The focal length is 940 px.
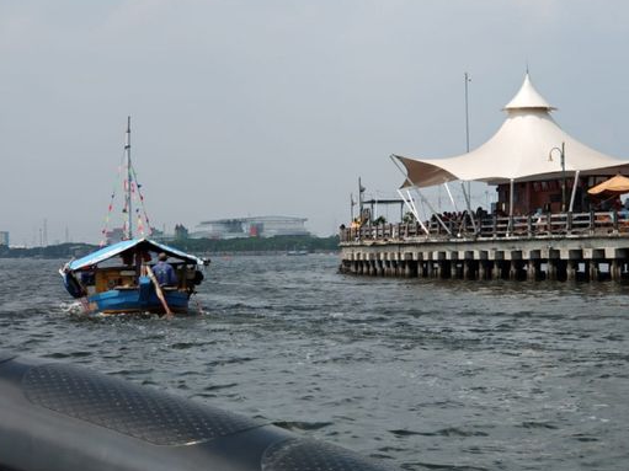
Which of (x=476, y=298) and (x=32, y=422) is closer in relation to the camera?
(x=32, y=422)

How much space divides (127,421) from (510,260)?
35310 mm

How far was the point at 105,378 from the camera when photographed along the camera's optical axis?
163 inches

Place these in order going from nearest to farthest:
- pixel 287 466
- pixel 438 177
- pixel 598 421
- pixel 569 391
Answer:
1. pixel 287 466
2. pixel 598 421
3. pixel 569 391
4. pixel 438 177

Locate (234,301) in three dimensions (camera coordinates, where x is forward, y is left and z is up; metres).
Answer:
(31.19, 2.63, -2.19)

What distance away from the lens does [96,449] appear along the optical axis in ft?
12.1

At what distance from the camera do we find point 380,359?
49.7ft

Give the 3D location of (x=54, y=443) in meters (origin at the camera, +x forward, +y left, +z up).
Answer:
(3.79, 1.03, -0.82)

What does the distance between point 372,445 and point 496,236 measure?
30.4 meters

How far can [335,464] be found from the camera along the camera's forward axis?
3385 mm

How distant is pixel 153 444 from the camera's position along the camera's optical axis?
3.59 meters

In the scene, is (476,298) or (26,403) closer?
(26,403)

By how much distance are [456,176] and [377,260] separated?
8405 mm

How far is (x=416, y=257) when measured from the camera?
44.0 metres

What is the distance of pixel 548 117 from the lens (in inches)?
1831

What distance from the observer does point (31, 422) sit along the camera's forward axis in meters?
3.87

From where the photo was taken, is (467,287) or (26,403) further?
(467,287)

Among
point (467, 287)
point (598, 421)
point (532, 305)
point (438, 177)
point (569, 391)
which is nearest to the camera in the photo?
point (598, 421)

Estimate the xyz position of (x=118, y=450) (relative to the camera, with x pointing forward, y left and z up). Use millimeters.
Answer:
(3626, 742, -818)

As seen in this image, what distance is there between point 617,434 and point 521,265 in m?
31.1

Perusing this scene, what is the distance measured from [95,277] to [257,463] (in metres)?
24.6

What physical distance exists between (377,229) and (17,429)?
156 feet

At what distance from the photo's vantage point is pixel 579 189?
4296 centimetres
